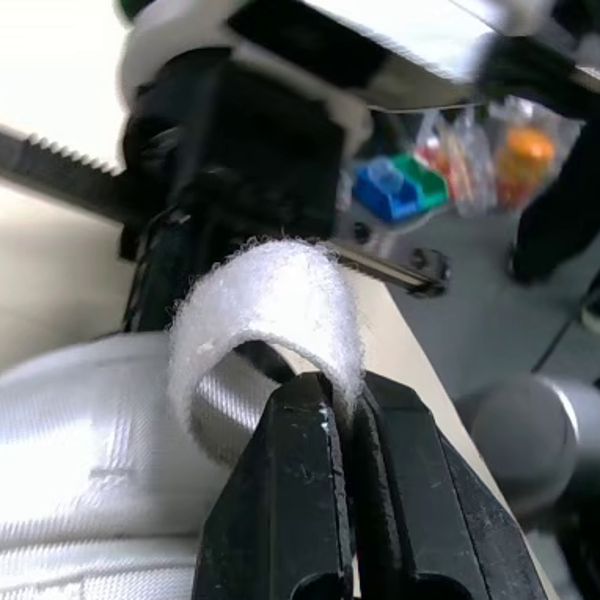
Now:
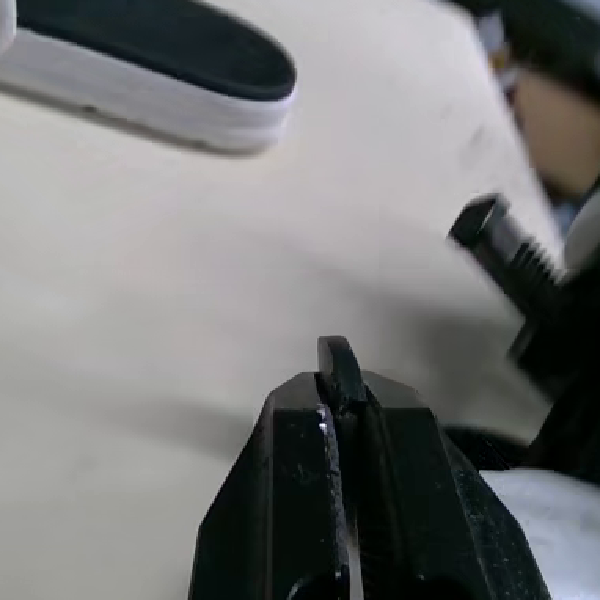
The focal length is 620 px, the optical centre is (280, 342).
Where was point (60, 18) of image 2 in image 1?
out of view
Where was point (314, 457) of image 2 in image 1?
on the gripper
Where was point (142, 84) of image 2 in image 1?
out of view
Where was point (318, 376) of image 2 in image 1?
on the gripper
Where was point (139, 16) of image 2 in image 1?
out of view
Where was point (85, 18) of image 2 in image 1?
out of view
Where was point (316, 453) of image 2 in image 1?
on the gripper
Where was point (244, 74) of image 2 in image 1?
out of view
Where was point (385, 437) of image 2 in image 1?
on the gripper
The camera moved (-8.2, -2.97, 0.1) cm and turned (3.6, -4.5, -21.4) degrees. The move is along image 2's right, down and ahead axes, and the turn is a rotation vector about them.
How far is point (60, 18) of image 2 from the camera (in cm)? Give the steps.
Same point in image 1: out of view, so can't triangulate
Depth by eye: about 22.1 cm
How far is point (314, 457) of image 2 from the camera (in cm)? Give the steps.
Same point in image 1: it moves with the camera, so can't triangulate
Depth by eye: about 7.0 cm
